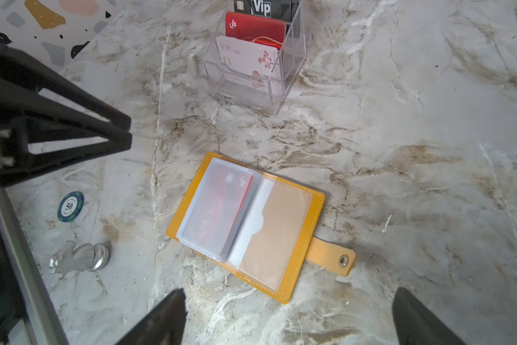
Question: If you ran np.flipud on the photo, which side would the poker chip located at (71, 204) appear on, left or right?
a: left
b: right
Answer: a

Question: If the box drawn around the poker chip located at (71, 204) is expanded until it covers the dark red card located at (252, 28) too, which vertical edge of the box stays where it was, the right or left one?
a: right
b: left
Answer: b

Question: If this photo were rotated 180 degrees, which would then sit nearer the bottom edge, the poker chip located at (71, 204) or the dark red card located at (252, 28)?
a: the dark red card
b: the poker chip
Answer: a

